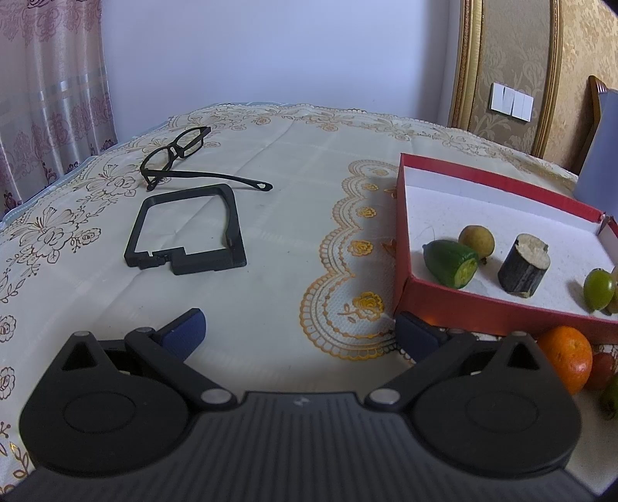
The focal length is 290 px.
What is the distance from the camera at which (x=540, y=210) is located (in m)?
0.246

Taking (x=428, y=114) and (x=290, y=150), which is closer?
(x=290, y=150)

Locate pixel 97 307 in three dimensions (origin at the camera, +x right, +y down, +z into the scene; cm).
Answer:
(-13.3, 4.1, 15.1)

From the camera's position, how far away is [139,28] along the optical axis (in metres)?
0.672

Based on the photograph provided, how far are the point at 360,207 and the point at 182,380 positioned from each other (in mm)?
216

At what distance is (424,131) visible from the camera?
1.599 ft

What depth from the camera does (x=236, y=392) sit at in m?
0.120

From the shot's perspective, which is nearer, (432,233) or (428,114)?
(432,233)

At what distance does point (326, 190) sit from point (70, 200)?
30.6cm

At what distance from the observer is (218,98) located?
0.834 m

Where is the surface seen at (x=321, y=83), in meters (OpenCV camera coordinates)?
(0.064, -0.491, 0.782)

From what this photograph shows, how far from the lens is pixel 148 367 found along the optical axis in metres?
0.072

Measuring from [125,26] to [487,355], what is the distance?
1.219 metres

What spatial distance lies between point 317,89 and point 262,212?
28.18 inches

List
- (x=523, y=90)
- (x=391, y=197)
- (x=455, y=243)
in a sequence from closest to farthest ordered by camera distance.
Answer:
(x=455, y=243)
(x=391, y=197)
(x=523, y=90)

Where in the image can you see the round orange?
(566,357)

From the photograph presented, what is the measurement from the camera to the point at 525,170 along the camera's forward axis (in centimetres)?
38.4

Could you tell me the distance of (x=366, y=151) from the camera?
36.9cm
